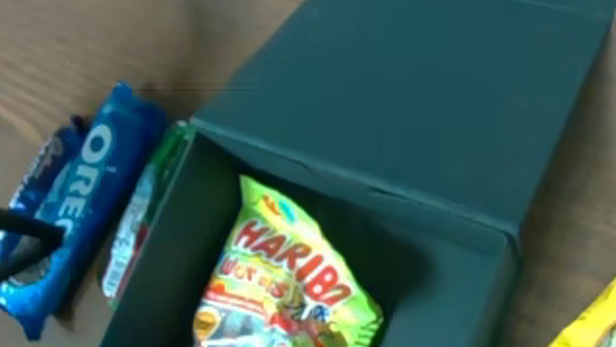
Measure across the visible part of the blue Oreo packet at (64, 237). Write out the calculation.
Real size ≈ 17.4 cm
Endpoints: (17, 318), (146, 101)
Apparent size = √((146 - 17)² + (318 - 101)²) = 252 px
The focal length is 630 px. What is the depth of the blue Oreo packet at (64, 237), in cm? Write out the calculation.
Distance = focal length × real size / apparent size = 630 × 17.4 / 252 = 43.5 cm
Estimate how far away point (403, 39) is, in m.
0.404
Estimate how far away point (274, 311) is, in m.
0.369
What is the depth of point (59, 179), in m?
0.447
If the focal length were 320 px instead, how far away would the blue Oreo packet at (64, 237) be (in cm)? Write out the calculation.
Distance = focal length × real size / apparent size = 320 × 17.4 / 252 = 22.1 cm
